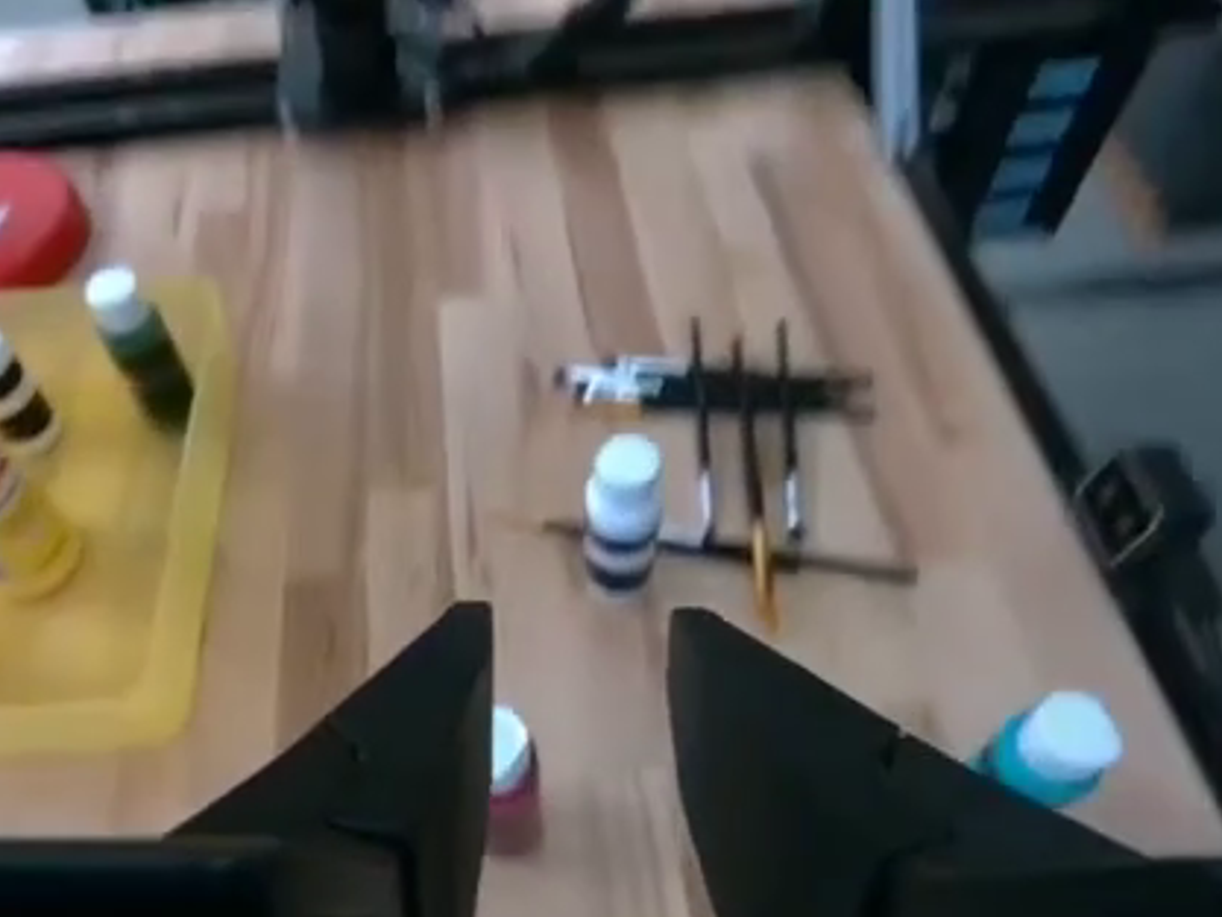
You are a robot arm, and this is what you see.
**will need to grip the white-capped bottle at <622, 481>, how wide is it**
About 31 millimetres

**Please tell me the depth of the yellow tray as seen from the camera.**
About 473 millimetres

**how far away is the white-capped bottle at <622, 481> from the camera in this shot**
About 393 millimetres

